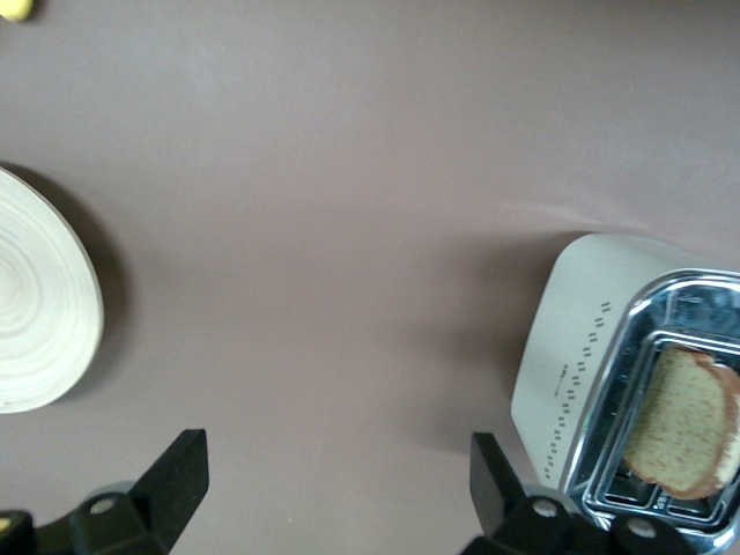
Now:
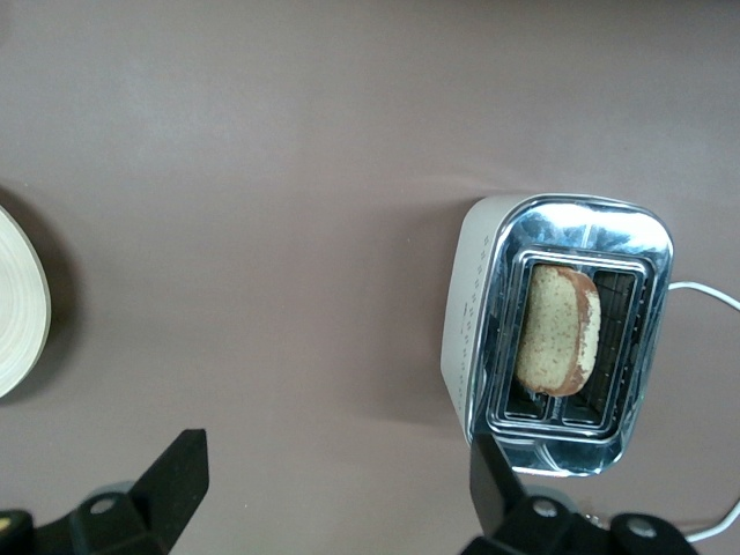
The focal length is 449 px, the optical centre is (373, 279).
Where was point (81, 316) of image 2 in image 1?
[132, 321]
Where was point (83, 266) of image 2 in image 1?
[136, 270]
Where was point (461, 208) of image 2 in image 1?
[555, 242]
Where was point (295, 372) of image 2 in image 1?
[353, 396]
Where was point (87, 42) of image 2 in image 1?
[151, 23]
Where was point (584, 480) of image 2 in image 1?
hidden
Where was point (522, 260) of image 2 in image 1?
[652, 341]
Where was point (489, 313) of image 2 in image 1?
[606, 394]
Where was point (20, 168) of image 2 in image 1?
[73, 160]
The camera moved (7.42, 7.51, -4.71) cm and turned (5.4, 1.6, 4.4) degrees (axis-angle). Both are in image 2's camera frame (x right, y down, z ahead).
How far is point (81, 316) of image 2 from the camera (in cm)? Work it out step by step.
Same point in image 1: (132, 321)
Lens distortion: small
With the camera's turn undone = (132, 321) rotated by (-5.4, -1.6, -4.4) degrees = (117, 385)
Disparity in y = 385 - 316 = 69 px
Pixels from centre = 385 - 279 = 106 px
Depth = (focal length * move down - pixels from centre * move ahead) / disparity = (449 * 7.51 - 106 * (-4.71)) / 69 = (3371.99 - (-499.26)) / 69 = 3871.25 / 69 = 56.1 cm
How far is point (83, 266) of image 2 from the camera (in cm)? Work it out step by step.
Same point in image 1: (136, 270)
Lens distortion: small
With the camera's turn undone = (136, 270) rotated by (-5.4, -1.6, -4.4) degrees = (120, 332)
Disparity in y = 332 - 266 = 66 px
Pixels from centre = 332 - 279 = 53 px
Depth = (focal length * move down - pixels from centre * move ahead) / disparity = (449 * 7.51 - 53 * (-4.71)) / 66 = (3371.99 - (-249.63)) / 66 = 3621.62 / 66 = 54.9 cm
